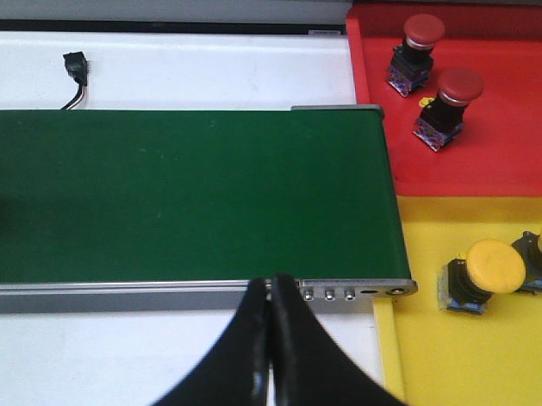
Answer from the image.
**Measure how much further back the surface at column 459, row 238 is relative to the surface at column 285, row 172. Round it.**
Approx. 5 cm.

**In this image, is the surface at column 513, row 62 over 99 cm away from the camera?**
No.

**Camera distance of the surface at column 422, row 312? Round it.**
Approx. 35 cm.

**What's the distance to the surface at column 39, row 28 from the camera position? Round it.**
Approx. 50 cm.

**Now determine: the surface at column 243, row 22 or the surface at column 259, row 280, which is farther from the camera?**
The surface at column 243, row 22.

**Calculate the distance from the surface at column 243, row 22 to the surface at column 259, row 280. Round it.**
Approx. 46 cm.

